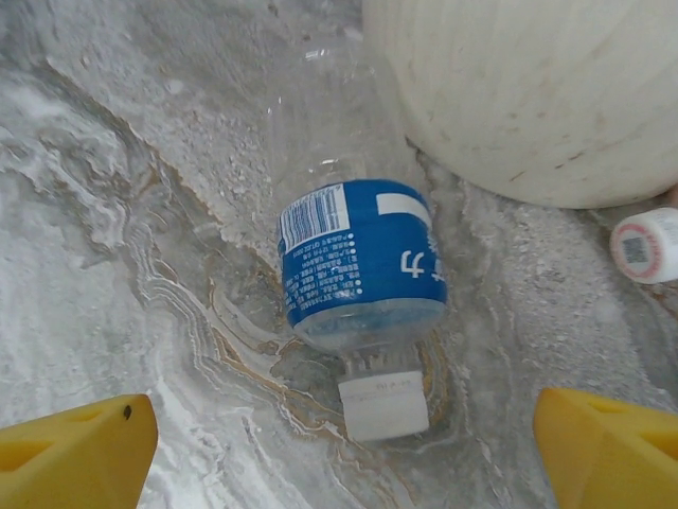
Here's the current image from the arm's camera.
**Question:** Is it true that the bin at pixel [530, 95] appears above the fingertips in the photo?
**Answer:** Yes.

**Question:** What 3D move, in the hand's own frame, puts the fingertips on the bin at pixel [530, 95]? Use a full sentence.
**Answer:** I can touch the bin at pixel [530, 95] with my fingertips by moving 6.7 centimeters right, 6.1 centimeters up and 8.7 centimeters forward.

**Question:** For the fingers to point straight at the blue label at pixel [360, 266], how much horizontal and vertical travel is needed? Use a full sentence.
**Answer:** To point right at the blue label at pixel [360, 266], I need to shift 0.6 centimeters right and 1.0 centimeters up.

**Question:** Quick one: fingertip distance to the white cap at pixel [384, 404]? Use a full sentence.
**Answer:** The white cap at pixel [384, 404] is located 5.1 centimeters from the end effector's fingertips.

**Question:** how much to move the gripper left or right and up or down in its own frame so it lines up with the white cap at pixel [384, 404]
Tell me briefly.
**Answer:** Go 1.4 centimeters right and 3.4 centimeters down.

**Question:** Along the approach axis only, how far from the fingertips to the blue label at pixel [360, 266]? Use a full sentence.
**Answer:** The forward offset of the blue label at pixel [360, 266] from the gripper's fingertips along the tool axis is 5.4 centimeters.

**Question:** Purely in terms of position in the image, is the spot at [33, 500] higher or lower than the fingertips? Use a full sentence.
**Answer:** The spot at [33, 500] is lower in the image.

